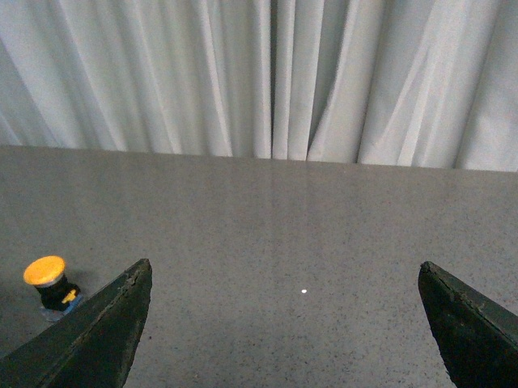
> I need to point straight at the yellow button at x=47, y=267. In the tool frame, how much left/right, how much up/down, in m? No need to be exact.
0.23 left, 0.16 down
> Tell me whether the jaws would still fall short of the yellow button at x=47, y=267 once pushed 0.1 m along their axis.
yes
